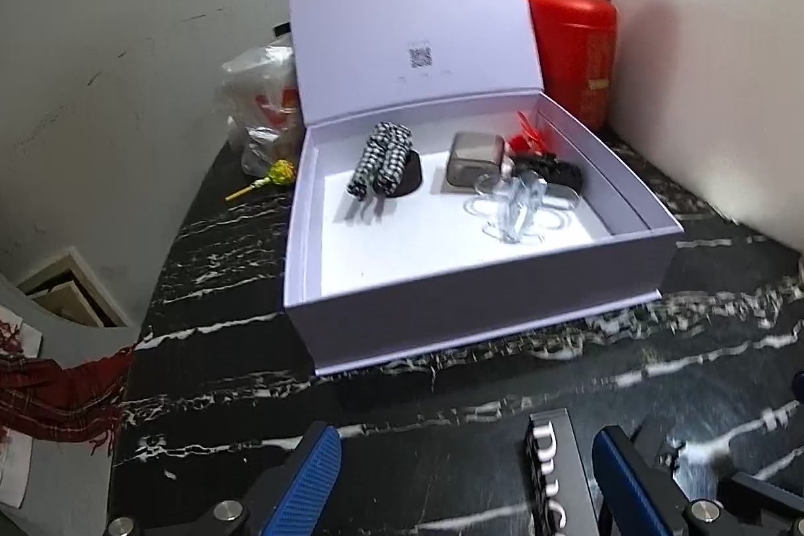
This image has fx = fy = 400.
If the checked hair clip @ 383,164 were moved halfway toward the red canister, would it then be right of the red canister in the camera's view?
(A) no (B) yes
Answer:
A
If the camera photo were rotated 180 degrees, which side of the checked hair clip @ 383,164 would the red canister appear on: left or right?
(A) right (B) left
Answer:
B
